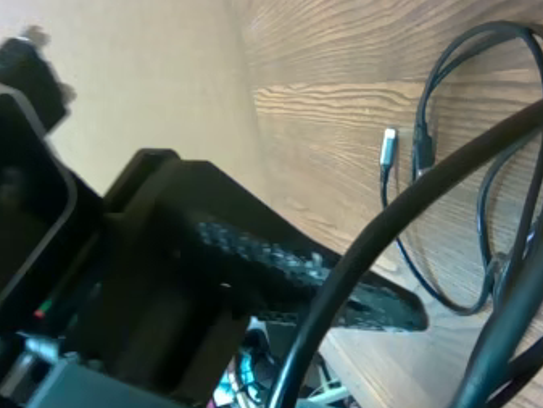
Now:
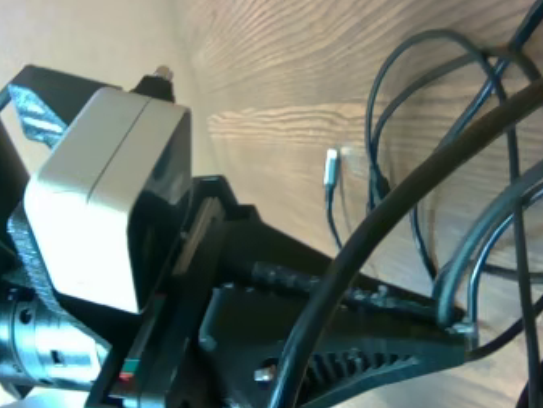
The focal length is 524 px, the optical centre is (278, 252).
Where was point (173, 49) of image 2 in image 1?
[223, 18]
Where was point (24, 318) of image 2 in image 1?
hidden
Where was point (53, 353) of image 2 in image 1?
hidden
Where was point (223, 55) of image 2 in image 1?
[276, 27]
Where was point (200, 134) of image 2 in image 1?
[242, 108]
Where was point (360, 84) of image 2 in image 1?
[426, 64]
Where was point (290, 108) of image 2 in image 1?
[346, 85]
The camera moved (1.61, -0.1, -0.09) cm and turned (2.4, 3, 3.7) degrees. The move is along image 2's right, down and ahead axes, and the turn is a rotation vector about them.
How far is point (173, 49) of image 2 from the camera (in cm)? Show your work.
Match in image 1: (223, 18)
Lens distortion: small
With the camera's turn undone = (223, 18) rotated by (-2.4, -3, -3.7) degrees = (182, 47)
Shift in x = 182 - 173 = 9 px, too small to triangulate
Depth by eye: about 83.3 cm
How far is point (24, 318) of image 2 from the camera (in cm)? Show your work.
Match in image 1: hidden, so can't triangulate
Depth by eye: about 19.4 cm
